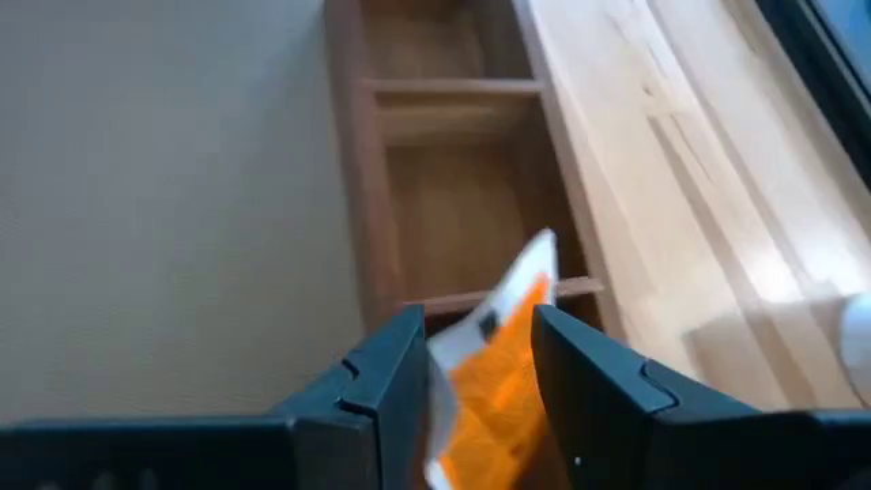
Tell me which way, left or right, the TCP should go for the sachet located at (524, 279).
right
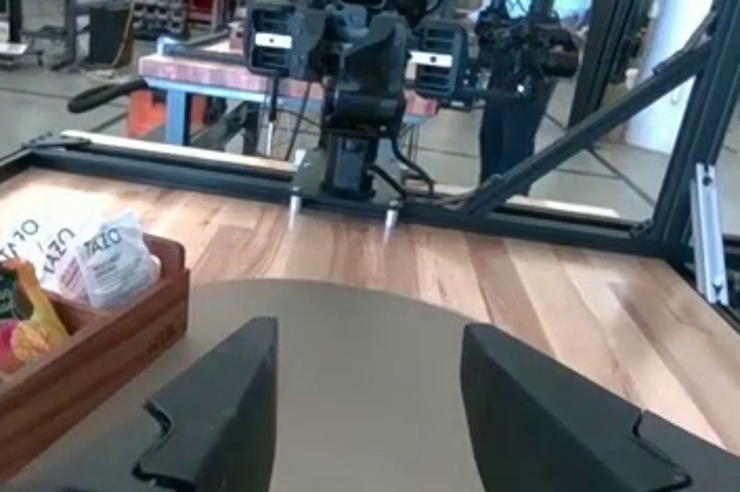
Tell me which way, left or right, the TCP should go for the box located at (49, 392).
left
